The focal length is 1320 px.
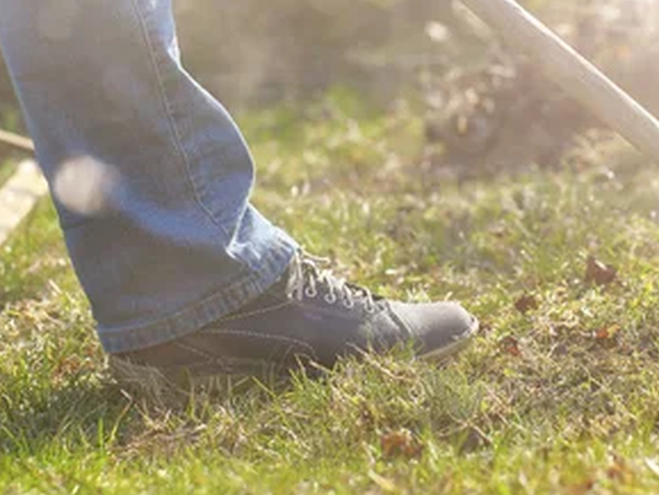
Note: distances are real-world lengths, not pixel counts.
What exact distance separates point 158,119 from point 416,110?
11.4 feet

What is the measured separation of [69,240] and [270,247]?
1.15 feet

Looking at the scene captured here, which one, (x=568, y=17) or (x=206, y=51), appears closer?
(x=568, y=17)

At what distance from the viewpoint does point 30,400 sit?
7.82 ft

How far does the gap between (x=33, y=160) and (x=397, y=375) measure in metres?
2.31

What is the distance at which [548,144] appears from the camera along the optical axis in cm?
459

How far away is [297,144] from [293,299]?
2880mm

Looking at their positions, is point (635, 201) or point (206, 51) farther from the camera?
point (206, 51)

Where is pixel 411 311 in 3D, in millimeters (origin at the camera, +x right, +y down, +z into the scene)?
(154, 120, 2514)

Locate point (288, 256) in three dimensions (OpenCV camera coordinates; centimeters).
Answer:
(-7, 2, 234)

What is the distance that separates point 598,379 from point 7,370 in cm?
109

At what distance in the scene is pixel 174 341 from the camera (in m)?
2.27

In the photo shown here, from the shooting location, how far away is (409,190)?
434cm

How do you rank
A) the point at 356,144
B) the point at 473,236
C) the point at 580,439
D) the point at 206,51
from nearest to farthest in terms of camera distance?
the point at 580,439 < the point at 473,236 < the point at 356,144 < the point at 206,51

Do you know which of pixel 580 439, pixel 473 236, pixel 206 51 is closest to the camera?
pixel 580 439

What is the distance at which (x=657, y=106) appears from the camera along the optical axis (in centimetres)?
465

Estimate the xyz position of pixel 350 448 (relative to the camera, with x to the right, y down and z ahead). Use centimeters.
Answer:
(3, 32, 210)

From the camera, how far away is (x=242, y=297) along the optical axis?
227 centimetres

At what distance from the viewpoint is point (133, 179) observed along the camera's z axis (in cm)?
216

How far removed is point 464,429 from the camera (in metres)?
2.10

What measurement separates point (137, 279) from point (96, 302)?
9 centimetres

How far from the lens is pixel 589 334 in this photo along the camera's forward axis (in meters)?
2.59
